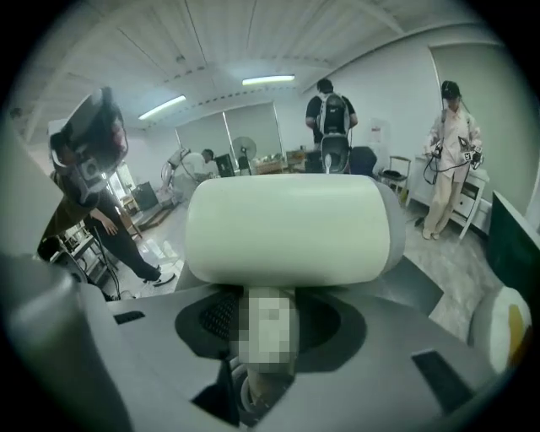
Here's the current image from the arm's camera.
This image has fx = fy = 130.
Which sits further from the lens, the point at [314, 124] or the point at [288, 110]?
The point at [288, 110]

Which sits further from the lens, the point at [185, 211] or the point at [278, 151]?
The point at [278, 151]

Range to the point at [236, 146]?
3.47 metres

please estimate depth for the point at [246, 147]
3.53 metres

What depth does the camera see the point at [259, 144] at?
3.85 metres

